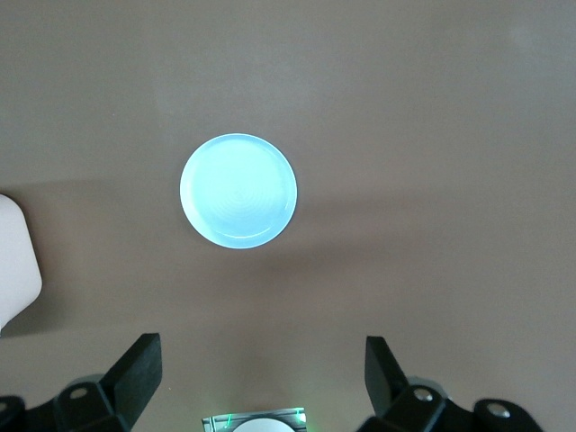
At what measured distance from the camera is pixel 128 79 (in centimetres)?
52.8

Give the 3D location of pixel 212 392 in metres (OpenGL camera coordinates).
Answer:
(-0.146, -0.332, -0.656)

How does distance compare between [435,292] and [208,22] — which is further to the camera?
[435,292]

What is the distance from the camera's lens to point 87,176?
1.833ft

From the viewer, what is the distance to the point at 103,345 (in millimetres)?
627

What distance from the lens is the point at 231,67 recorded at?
530 millimetres

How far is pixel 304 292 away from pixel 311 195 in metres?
0.174

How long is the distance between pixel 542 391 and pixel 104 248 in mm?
865

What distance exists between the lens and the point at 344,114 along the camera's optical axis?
21.69 inches

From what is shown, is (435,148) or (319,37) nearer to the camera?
(319,37)

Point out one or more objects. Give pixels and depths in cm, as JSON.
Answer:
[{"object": "box", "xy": [13, 262], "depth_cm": 51.6}]

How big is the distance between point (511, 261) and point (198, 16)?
65.9cm

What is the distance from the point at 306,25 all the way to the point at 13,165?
0.511 meters

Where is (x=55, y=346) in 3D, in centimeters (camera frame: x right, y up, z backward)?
(-42.5, -23.3, -62.4)

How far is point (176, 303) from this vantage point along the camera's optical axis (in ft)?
2.010

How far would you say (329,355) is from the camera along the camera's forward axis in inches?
25.40

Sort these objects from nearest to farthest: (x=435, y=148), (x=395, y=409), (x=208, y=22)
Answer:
(x=395, y=409)
(x=208, y=22)
(x=435, y=148)

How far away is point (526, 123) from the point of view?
563 millimetres
